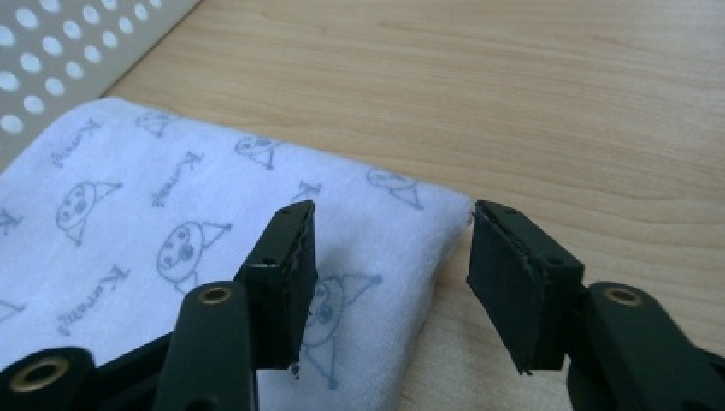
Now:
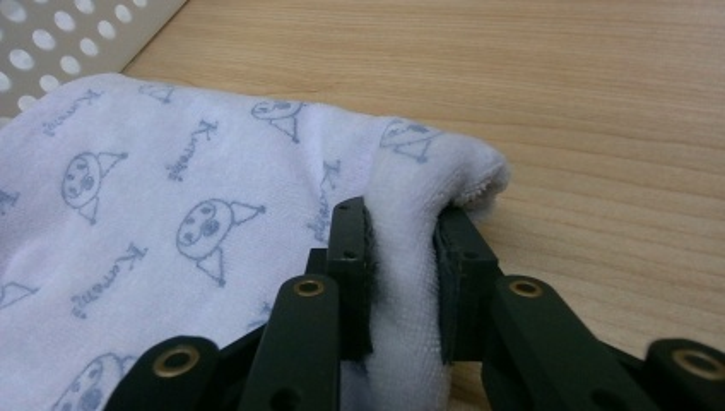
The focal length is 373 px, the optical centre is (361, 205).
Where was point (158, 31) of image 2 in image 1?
[141, 53]
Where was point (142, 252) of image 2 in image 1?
[124, 273]
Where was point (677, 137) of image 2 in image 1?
[596, 185]
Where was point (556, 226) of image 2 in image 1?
hidden
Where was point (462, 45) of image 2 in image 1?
[427, 88]
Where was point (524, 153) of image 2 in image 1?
[472, 192]
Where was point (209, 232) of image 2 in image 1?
[186, 256]
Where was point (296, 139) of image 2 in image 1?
[270, 168]
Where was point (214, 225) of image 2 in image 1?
[190, 250]
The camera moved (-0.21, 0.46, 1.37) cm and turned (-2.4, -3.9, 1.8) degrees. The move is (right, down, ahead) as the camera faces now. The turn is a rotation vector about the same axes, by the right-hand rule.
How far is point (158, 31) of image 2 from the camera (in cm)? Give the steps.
Match in image 1: (141, 53)
Lens distortion: small
Corrected for the turn = (141, 53) rotated by (2.4, 3.9, -1.8) degrees = (166, 47)
Parallax in y = 47 - 31 = 16 px
Pixels from centre = 47 - 205 = -158 px
Depth = (focal length × move down - pixels from centre × move ahead) / parallax = (373 × 0.46 - (-158) × 1.37) / 16 = (171.58 - (-216.46)) / 16 = 388.04 / 16 = 24.3 cm
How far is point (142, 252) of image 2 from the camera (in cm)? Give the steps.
Match in image 1: (124, 273)
Lens distortion: small
Corrected for the turn = (124, 273) rotated by (2.4, 3.9, -1.8) degrees = (162, 261)
Parallax in x = 162 - 142 = 20 px
Pixels from centre = 162 - 361 = -199 px
Depth = (focal length × move right - pixels from centre × move ahead) / parallax = (373 × (-0.21) - (-199) × 1.37) / 20 = (-78.33 - (-272.63)) / 20 = 194.3 / 20 = 9.7 cm
